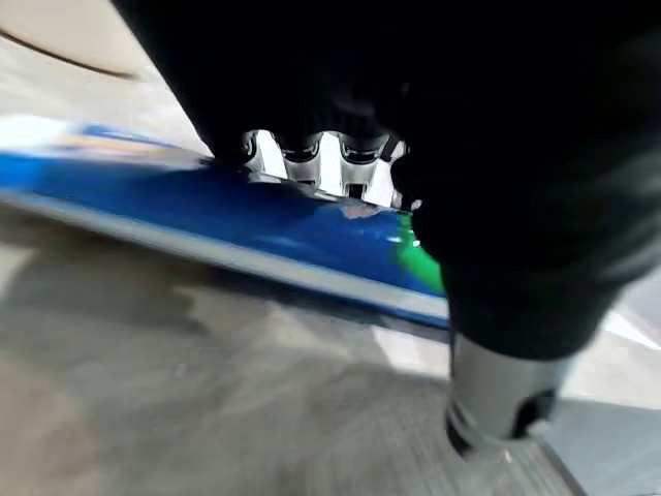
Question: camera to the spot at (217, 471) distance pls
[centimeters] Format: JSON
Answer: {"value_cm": 11.2}

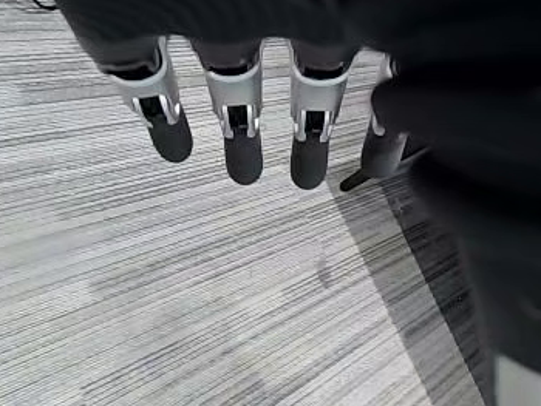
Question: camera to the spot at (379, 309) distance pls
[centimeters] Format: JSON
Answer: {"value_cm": 87.5}

